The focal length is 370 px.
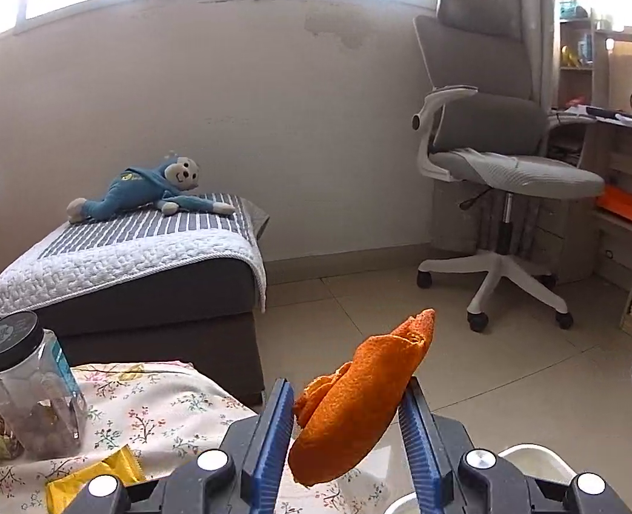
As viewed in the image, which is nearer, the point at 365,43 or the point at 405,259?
the point at 365,43

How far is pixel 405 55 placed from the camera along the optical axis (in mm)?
1200

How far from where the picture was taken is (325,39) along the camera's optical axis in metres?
1.115

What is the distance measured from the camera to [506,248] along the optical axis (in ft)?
3.792

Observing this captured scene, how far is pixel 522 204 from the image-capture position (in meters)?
1.312

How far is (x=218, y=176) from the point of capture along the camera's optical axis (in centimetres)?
118.1

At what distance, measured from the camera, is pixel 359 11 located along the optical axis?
1.104m

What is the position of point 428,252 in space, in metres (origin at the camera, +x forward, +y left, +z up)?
(1.483, -0.455, 0.023)

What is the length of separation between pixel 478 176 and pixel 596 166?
71.4cm

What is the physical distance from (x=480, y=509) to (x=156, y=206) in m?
0.938

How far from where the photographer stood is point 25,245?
1027 millimetres

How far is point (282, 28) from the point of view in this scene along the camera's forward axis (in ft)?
3.495

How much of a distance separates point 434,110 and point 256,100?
1.826ft

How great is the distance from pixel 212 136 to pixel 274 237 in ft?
1.355

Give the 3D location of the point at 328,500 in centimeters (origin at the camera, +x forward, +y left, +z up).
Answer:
(29.6, -0.8, -22.6)

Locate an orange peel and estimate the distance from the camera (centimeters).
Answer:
(362, 400), 9.5 centimeters

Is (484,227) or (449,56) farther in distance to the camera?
(484,227)

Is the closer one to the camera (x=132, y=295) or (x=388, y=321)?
(x=132, y=295)
